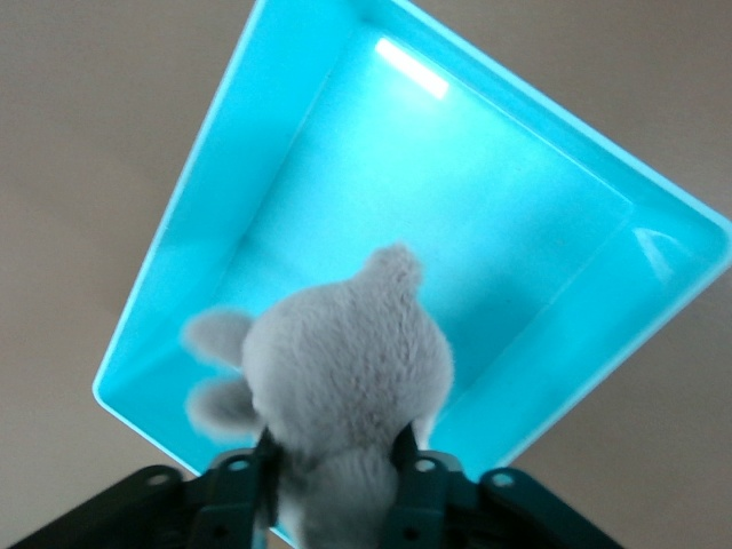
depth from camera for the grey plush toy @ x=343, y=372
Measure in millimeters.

approx. 130 millimeters

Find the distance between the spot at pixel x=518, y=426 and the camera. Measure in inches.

approx. 10.2 inches

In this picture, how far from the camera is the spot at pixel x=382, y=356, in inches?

approx. 5.2 inches

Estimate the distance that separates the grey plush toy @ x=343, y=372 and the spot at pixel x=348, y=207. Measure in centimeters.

approx. 21.4 centimeters

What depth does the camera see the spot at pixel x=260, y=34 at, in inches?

approx. 8.5 inches

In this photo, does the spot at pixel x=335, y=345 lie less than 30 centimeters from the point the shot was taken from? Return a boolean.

true

